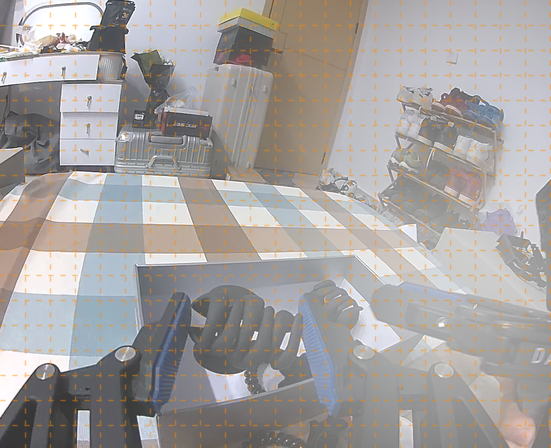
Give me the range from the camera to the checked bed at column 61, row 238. 9.3 inches
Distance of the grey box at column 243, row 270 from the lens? 7.6 inches
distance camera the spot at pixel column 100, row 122 47.5 inches
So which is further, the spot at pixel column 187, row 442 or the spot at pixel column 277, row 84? The spot at pixel column 277, row 84
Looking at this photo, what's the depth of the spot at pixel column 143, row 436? 4.3 inches
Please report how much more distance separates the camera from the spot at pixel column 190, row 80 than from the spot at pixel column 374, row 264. 50.3 inches
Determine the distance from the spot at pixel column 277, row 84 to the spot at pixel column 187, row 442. 87.0 inches
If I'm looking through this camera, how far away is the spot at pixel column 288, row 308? 8.9 inches
